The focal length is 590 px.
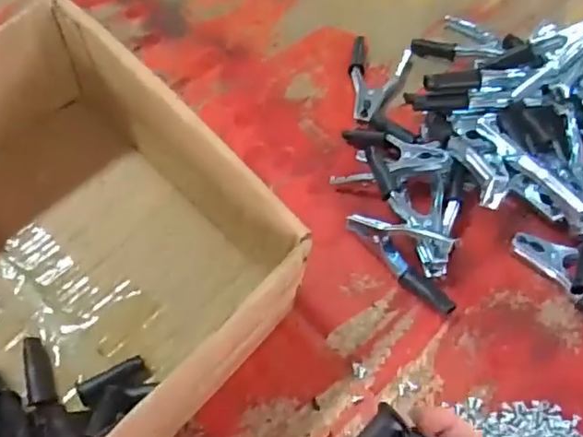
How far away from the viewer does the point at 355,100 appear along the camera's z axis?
0.750 m

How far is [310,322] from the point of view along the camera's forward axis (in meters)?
0.615

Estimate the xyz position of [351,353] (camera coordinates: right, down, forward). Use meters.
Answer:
(0.060, 0.135, 0.589)

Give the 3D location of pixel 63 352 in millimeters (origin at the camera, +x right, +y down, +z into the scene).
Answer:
(-216, 127, 568)

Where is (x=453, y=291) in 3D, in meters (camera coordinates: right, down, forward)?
(0.170, 0.077, 0.615)

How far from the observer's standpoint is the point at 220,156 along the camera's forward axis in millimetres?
508

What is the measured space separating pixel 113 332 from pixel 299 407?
19.4 cm

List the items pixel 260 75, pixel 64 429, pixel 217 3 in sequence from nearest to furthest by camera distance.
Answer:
pixel 64 429 → pixel 260 75 → pixel 217 3

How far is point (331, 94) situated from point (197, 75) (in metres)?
0.186

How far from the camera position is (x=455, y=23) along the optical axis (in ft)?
2.719

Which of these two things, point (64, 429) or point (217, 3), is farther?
point (217, 3)

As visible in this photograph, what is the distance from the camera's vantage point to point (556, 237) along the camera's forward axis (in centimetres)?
64.5

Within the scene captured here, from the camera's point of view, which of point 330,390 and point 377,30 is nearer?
point 330,390

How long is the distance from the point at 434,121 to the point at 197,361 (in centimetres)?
39.9

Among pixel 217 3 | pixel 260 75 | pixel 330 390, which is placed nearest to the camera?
pixel 330 390

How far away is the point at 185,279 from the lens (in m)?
0.611

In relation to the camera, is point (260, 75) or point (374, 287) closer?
point (374, 287)

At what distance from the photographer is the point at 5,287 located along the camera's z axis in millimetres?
587

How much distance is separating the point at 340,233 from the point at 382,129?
0.151m

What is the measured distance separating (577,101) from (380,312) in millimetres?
323

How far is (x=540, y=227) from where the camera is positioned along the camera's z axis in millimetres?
653

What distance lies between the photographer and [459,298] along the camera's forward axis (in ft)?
2.008

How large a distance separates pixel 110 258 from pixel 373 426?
1.309 ft
